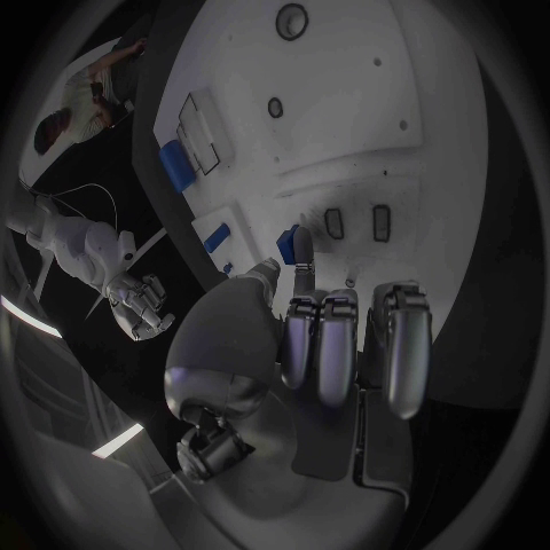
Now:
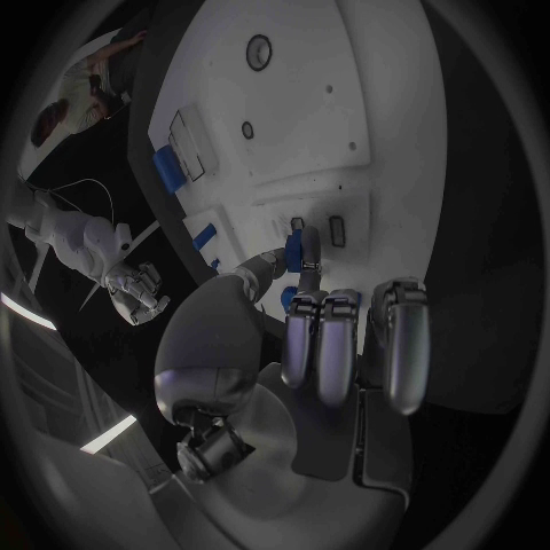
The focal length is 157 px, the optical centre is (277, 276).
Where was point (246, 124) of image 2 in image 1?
[274, 100]
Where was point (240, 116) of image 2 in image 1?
[265, 93]
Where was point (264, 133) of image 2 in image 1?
[295, 111]
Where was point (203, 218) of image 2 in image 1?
[215, 218]
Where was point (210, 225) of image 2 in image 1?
[223, 225]
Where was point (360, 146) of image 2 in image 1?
[411, 125]
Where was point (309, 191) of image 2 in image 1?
[348, 178]
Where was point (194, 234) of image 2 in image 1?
[204, 237]
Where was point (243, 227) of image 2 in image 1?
[262, 225]
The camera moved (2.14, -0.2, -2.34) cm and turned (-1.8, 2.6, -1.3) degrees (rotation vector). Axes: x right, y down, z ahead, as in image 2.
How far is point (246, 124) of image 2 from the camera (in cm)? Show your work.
Same point in image 1: (274, 100)
Lens distortion: too large to triangulate
Depth ≈ 10.4 cm
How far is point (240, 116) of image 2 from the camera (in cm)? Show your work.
Same point in image 1: (265, 93)
Lens distortion: too large to triangulate
Depth ≈ 10.2 cm
